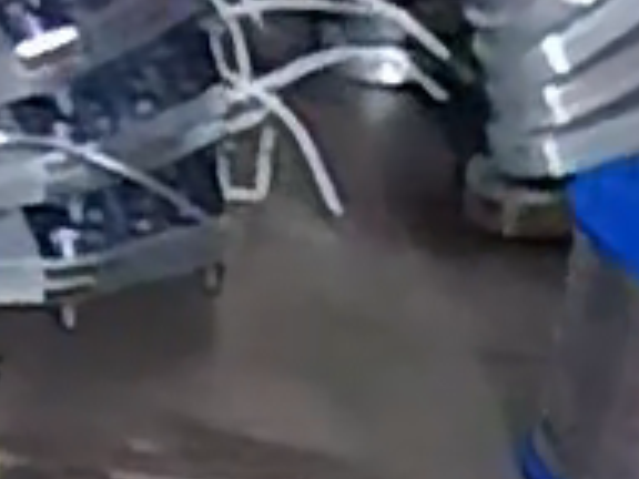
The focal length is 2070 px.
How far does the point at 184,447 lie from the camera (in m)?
0.43

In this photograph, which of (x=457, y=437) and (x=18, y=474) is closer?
(x=18, y=474)

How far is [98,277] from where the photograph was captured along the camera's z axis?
47.1cm

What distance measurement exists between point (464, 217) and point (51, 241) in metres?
0.13

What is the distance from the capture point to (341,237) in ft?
1.74

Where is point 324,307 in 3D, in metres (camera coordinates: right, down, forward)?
(0.001, 0.016, 0.499)

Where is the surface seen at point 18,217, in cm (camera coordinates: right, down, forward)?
(-6.6, -0.5, 45.1)

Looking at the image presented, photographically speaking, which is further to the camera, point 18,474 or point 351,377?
point 351,377

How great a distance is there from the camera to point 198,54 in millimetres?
471

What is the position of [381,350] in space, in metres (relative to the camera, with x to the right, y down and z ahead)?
(0.014, 0.026, 0.490)

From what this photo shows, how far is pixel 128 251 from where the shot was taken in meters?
0.47

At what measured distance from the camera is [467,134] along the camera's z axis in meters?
0.58

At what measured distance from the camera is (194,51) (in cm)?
47.0

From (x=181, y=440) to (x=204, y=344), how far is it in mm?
64

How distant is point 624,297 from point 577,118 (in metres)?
0.13

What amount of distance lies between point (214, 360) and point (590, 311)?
3.73 inches

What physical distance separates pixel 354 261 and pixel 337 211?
0.02m

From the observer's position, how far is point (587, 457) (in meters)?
0.44

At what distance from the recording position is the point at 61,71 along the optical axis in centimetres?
43.8
